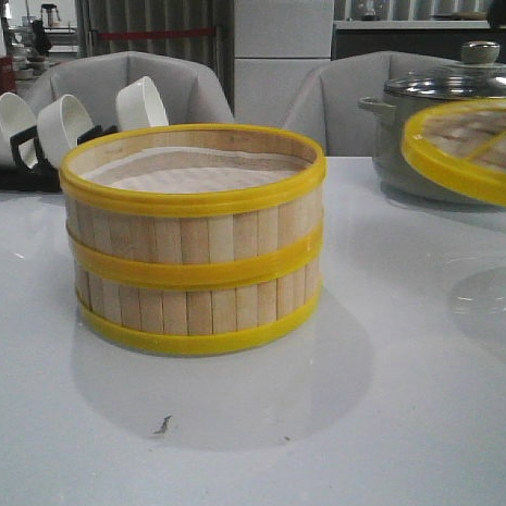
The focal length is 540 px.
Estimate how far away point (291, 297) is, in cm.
41.8
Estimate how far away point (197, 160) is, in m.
0.552
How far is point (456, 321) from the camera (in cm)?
44.9
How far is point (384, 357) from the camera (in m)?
0.406
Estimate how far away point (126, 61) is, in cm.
111.8
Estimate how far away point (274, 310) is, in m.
0.409
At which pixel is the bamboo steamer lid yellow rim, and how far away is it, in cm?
(488, 149), 42.3 cm
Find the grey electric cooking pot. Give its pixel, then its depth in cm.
(392, 164), 71.6 cm
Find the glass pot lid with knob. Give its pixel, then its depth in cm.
(480, 73), 70.0 cm
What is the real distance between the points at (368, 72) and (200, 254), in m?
0.890
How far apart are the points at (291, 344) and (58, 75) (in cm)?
89.8
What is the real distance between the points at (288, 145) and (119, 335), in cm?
23.5
